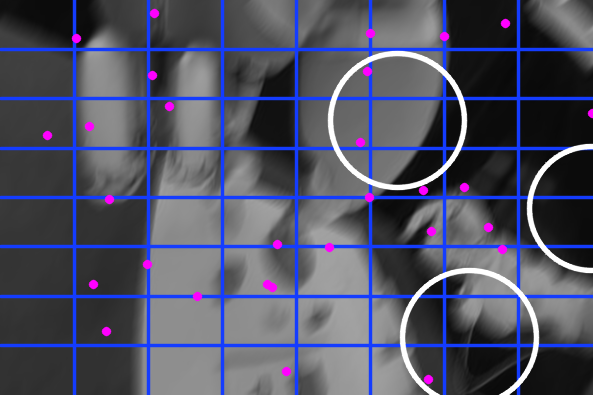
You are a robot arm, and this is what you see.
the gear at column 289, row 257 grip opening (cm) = 5.8
